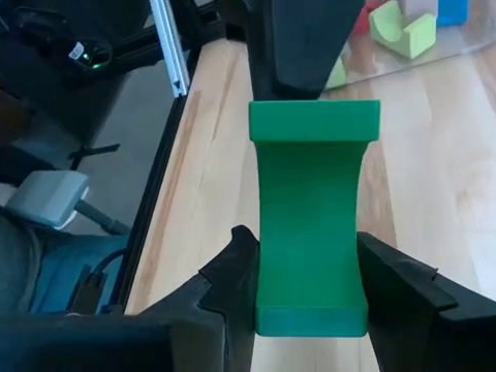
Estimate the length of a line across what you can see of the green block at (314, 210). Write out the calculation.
Actual size ≈ 6.0 cm
Edges: (314, 101), (314, 336)
Size in pixels = 336 - 101 = 235 px
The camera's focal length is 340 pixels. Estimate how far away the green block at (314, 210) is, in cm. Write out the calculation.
Distance from the camera = focal length × actual size / size in pixels = 340 × 6.0 / 235 = 8.7 cm
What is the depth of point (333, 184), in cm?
9.3
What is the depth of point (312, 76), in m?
0.081
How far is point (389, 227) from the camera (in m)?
0.244
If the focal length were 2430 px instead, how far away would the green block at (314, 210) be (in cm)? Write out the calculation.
Distance from the camera = focal length × actual size / size in pixels = 2430 × 6.0 / 235 = 62.0 cm
